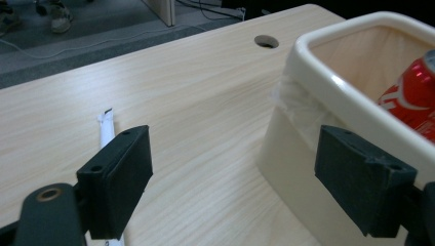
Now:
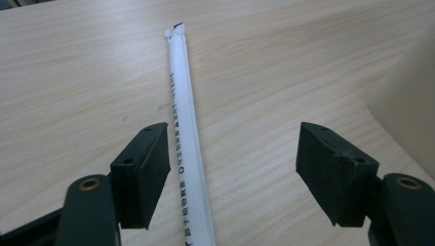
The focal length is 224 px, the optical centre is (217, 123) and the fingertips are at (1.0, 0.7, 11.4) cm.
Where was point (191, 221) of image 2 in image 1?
out of view
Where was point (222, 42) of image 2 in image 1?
[146, 120]
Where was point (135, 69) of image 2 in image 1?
[72, 153]
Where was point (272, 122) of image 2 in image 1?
[184, 188]
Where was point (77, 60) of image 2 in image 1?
[17, 151]
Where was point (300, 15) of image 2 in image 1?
[210, 89]
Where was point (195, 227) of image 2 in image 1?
out of view
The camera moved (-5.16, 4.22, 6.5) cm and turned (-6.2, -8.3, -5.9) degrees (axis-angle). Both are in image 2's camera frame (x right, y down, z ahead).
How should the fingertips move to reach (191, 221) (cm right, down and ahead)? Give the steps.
Match in image 1: out of view, so can't triangulate
Estimated depth ≈ 13.2 cm
Right of the camera = (x − centre x) × depth / focal length = (191 − 217) × 13.2 / 224 = -1.5 cm
Down from the camera = (y − centre y) × depth / focal length = (221 − 123) × 13.2 / 224 = 5.8 cm
From the fingertips = (right, down, depth) − fingertips = (-1.5, 5.8, 13.2) − (1.0, 0.7, 11.4) = (-2.5, 5.1, 1.8) cm
Between the fingers? no
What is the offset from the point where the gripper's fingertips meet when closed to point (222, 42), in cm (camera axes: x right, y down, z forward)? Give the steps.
Match in image 1: (146, 120)
Lens distortion: small
Corrected for the turn = (146, 120) rotated by (6.2, 8.3, 5.9) degrees = (182, 91)
Shift in y = 91 − 42 = 49 px
Pixels from centre = 91 − 123 = -32 px
Depth = (focal length × move down − pixels from centre × move ahead) / shift = (224 × 4.22 − (-32) × 6.5) / 49 = (945.28 − (-208)) / 49 = 1153.28 / 49 = 23.5 cm
Right of the camera = (x − centre x) × depth / focal length = (222 − 217) × 23.5 / 224 = 0.5 cm
Down from the camera = (y − centre y) × depth / focal length = (42 − 123) × 23.5 / 224 = -8.5 cm
From the fingertips = (right, down, depth) − fingertips = (0.5, -8.5, 23.5) − (1.0, 0.7, 11.4) = (-0.5, -9.2, 12.1) cm
Between the fingers? no
